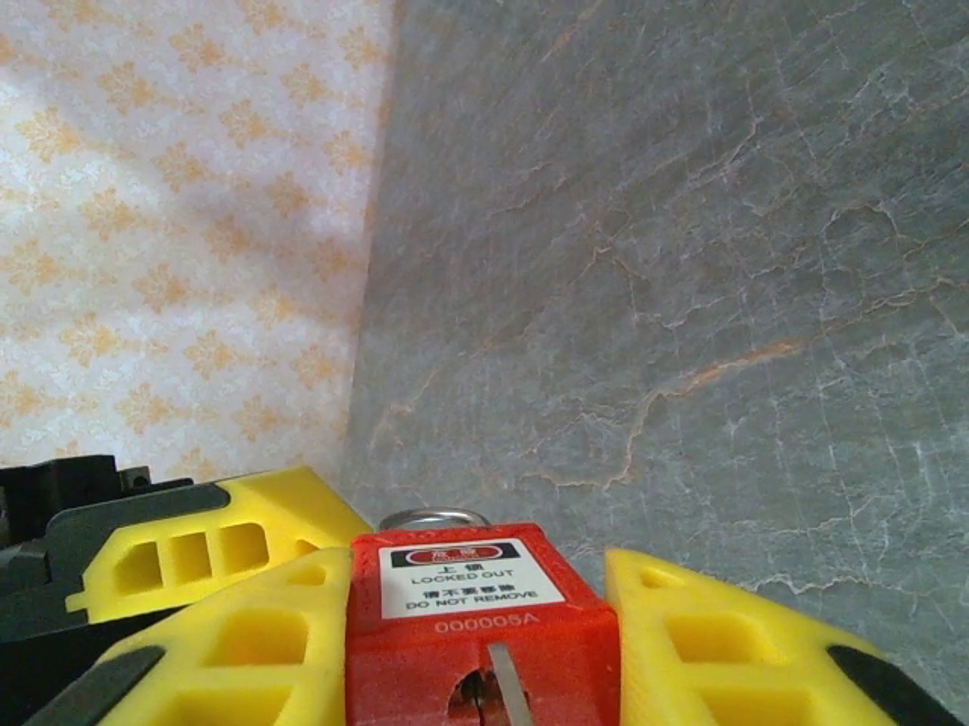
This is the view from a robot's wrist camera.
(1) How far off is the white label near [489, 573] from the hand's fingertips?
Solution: 0.2 in
